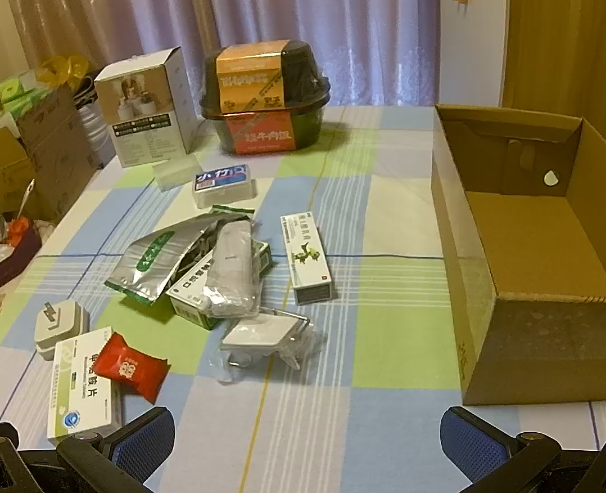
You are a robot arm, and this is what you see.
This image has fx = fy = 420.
<question>distance from camera to the spot at (284, 231)? No need to be exact. Tell me briefly.</question>
<answer>Roughly 482 millimeters from the viewpoint.</answer>
<question>The spot at (143, 328) is how far from the camera? No need to be exact. Tell me briefly.</question>
<answer>Roughly 423 millimeters.</answer>
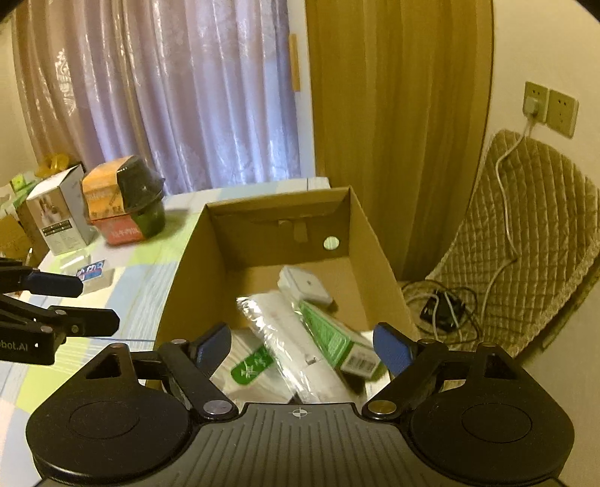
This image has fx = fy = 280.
<question>distance from camera to the spot at (478, 114)? No need to be exact. Tell me briefly.</question>
<answer>Roughly 582 millimeters from the viewpoint.</answer>
<question>The spot at (129, 112) is how far from the camera? No need to be exact. Tell me briefly.</question>
<answer>Roughly 1155 millimeters.</answer>
